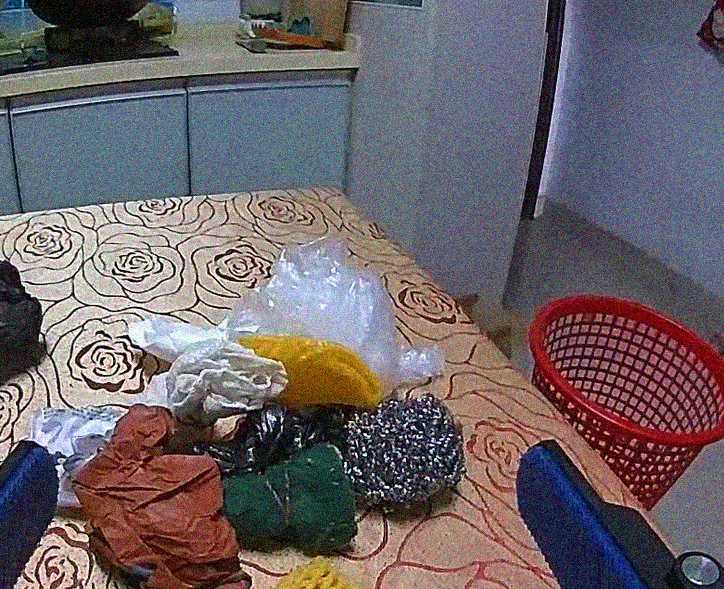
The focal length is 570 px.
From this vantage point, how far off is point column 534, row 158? 2.45 m
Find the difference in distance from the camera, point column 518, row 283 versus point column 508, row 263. 0.64 m
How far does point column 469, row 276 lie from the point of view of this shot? 1.32 m
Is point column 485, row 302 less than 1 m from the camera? Nope
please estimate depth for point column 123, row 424 0.24 m
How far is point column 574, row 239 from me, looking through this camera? 2.41 m
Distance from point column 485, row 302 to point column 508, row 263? 0.11 m
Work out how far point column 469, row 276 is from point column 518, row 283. 0.75 m
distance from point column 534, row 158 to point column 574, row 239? 0.40 m
